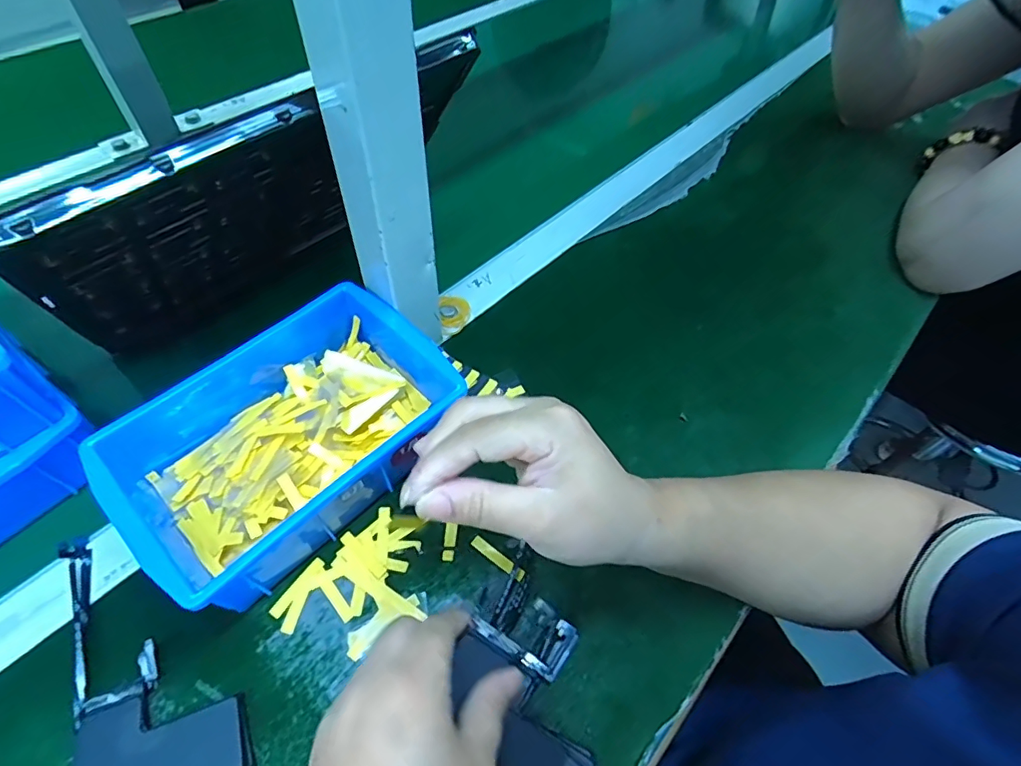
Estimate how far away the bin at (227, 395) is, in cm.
35.0
